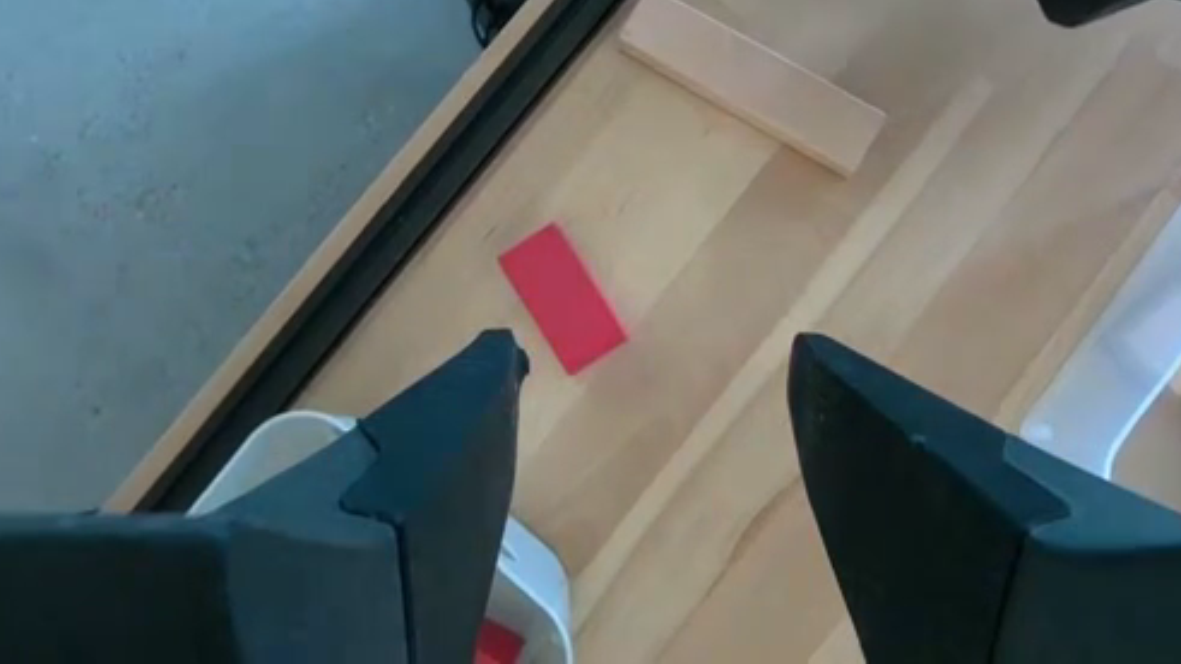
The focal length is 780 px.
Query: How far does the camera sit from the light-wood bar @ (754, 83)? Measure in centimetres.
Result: The z-distance from the camera to the light-wood bar @ (754, 83) is 34.8 cm.
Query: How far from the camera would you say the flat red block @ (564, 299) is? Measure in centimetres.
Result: Along the camera's viewing axis, the flat red block @ (564, 299) is 33.8 cm out.
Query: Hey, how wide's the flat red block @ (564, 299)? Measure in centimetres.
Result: For the flat red block @ (564, 299), the width is 3.2 cm.
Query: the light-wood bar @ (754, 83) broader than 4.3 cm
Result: No
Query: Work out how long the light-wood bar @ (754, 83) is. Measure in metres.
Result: The actual length of the light-wood bar @ (754, 83) is close to 0.122 m.
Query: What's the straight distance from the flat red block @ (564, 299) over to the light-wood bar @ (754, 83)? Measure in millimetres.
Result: The straight-line distance between the flat red block @ (564, 299) and the light-wood bar @ (754, 83) is 128 mm.
